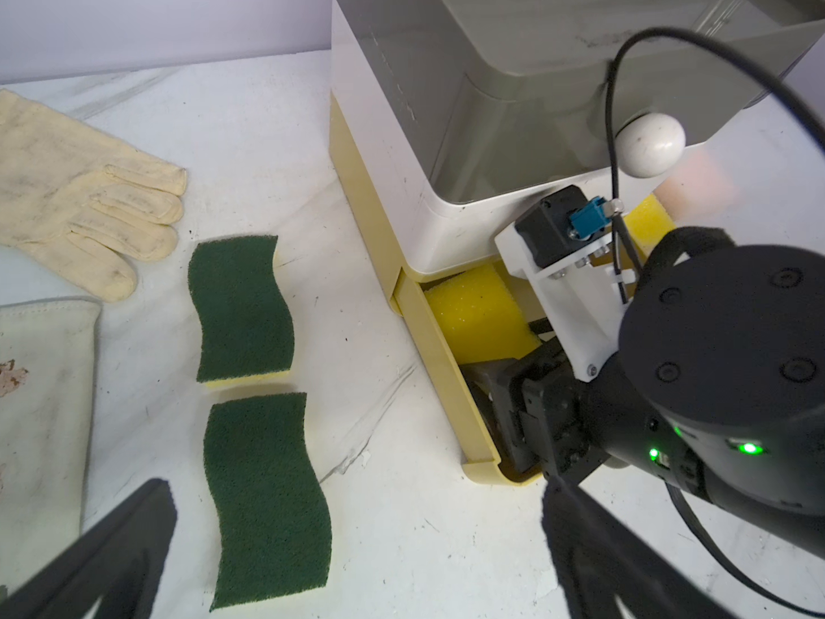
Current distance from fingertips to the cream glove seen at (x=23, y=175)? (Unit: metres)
about 0.429 metres
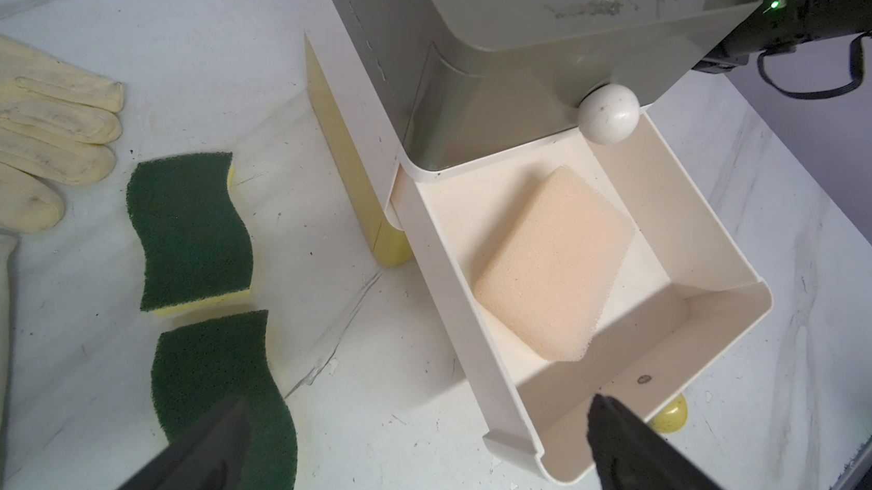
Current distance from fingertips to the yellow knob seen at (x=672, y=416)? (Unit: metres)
about 0.189 metres
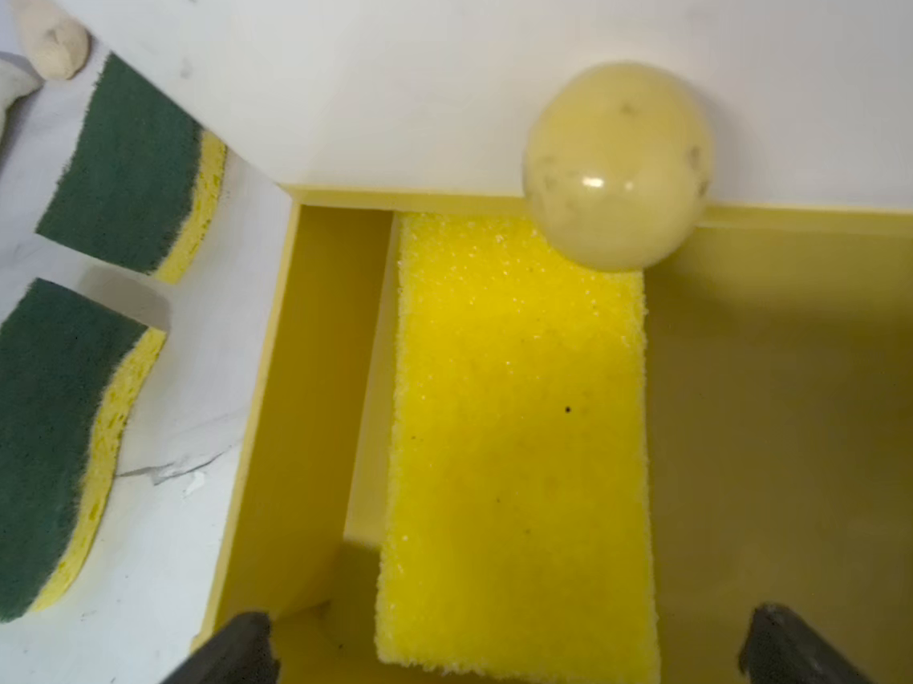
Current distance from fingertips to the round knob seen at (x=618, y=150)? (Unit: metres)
about 0.078 metres
